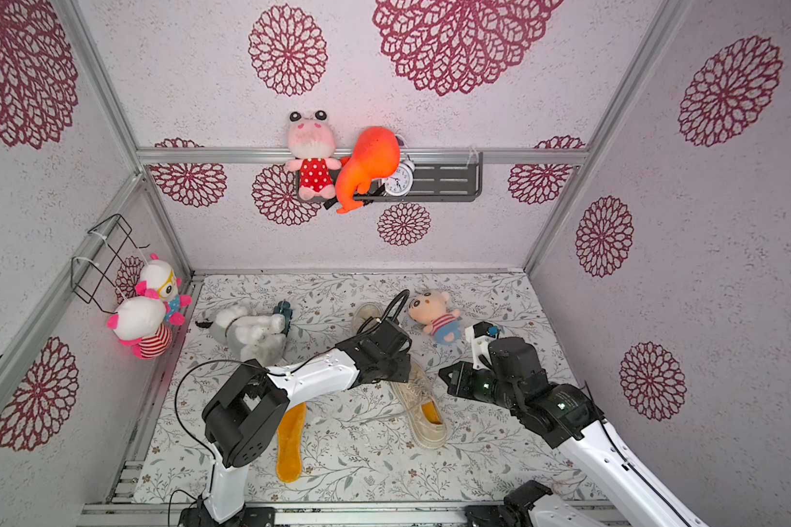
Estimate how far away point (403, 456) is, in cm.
85.3
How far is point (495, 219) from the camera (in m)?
1.133
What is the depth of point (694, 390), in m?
0.702
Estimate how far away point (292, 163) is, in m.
0.873
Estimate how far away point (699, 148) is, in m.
0.683
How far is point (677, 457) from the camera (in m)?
0.734
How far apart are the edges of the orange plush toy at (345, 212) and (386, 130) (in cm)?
21.1
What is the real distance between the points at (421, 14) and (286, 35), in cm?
28.1
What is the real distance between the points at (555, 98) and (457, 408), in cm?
79.3
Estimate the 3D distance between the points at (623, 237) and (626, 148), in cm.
21.4
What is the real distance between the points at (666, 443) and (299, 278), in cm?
102.3
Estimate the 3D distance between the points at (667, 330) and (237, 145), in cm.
108.3
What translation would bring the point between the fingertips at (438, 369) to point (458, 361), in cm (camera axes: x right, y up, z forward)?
0.9, 3.2, -10.0
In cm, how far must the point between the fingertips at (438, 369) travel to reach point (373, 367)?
16.7
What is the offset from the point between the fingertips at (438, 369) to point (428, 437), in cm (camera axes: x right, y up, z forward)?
-0.4, -17.2, 7.6
